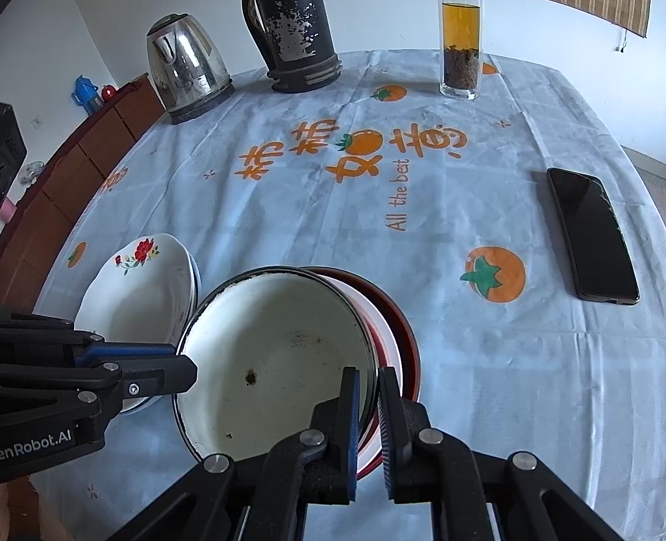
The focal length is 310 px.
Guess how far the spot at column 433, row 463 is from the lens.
Maybe 6.6 centimeters.
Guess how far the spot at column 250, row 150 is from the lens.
Maybe 39.3 centimeters.
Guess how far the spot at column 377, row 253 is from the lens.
Maybe 25.4 centimeters.
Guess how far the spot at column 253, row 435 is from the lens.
Maybe 14.5 centimeters.
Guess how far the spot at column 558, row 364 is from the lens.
Maybe 17.0 centimeters.
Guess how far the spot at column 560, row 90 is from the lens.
Maybe 38.0 centimeters.
